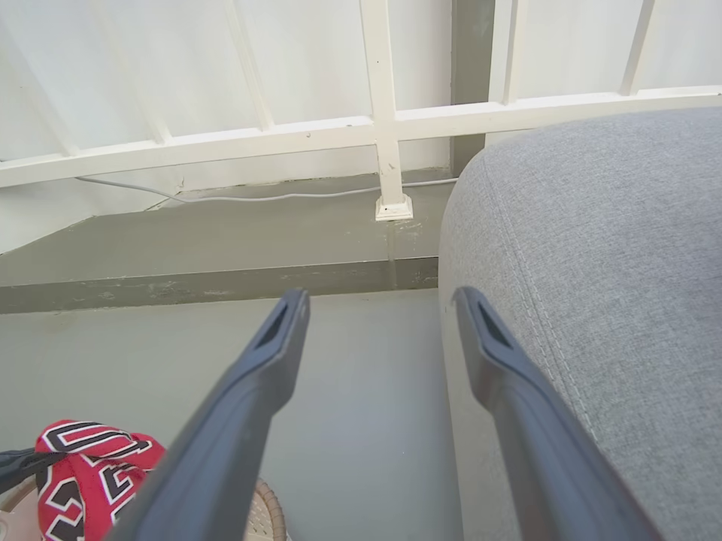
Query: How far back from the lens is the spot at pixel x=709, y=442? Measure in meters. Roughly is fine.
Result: Close to 0.12 meters.
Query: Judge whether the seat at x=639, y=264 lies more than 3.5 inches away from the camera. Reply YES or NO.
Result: YES.
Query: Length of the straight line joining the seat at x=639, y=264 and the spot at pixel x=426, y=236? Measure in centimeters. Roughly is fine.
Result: Just about 48 centimeters.
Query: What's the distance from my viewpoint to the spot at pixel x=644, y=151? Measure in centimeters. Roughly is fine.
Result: I'd estimate 25 centimeters.
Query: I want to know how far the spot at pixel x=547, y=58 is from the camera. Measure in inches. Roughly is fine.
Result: 29 inches from the camera.
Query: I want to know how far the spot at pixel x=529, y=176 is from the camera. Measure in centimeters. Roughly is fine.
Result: It's 27 centimeters away.
